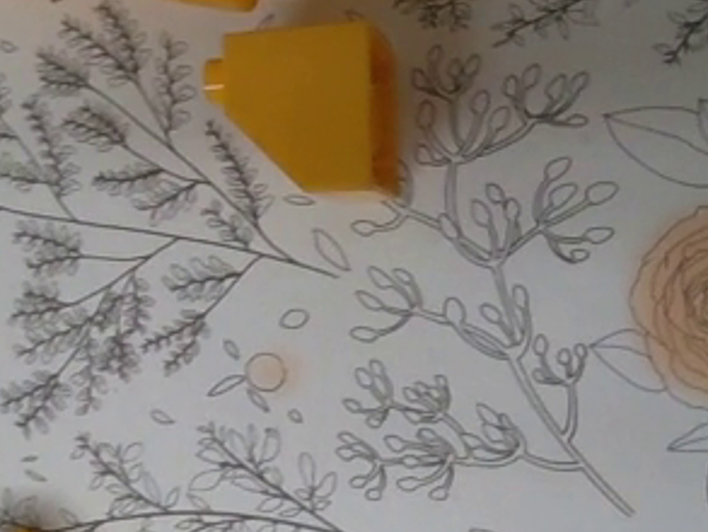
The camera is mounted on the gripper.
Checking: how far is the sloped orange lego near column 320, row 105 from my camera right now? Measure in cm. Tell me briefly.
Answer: Looks like 17.8 centimeters.
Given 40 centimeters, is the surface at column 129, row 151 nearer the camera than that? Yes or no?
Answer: Yes.
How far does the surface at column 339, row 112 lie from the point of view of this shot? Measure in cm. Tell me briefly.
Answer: 17.7 centimeters or so.
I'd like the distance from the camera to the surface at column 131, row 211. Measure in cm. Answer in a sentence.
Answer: It's 21.9 centimeters away.
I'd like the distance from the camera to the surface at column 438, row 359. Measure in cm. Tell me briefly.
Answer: 20.5 centimeters or so.
